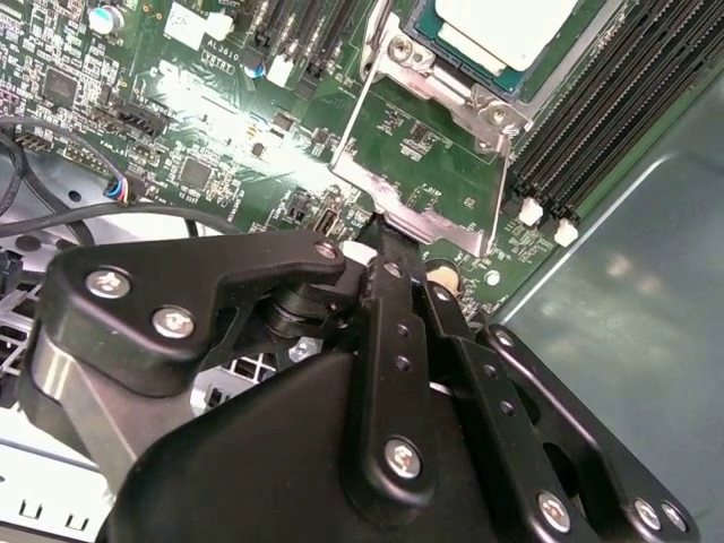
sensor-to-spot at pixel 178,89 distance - 18 centimeters
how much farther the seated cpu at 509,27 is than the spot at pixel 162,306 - 9 centimeters
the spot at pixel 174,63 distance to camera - 17 centimeters
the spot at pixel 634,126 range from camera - 18 centimeters
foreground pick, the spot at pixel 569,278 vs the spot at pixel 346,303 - The spot at pixel 346,303
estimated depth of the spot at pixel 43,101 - 18 centimeters
